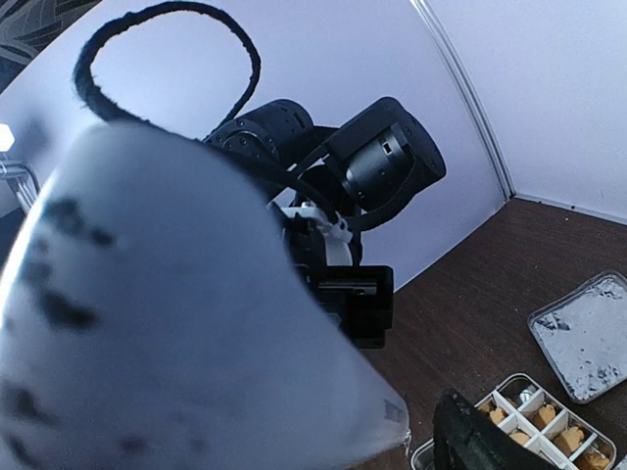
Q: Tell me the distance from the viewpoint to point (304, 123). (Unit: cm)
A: Roughly 26.1 centimetres
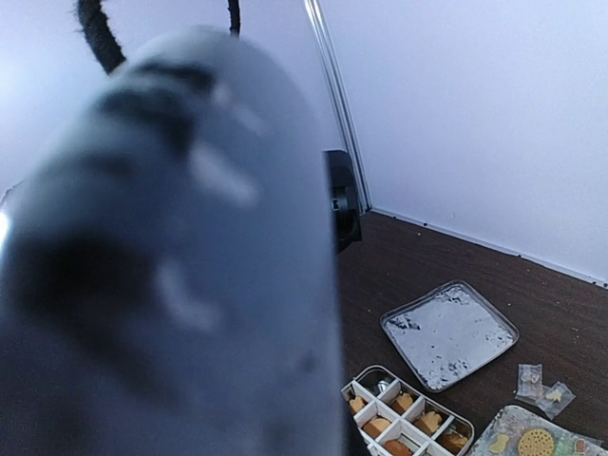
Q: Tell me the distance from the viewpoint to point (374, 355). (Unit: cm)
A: Roughly 49.6 centimetres
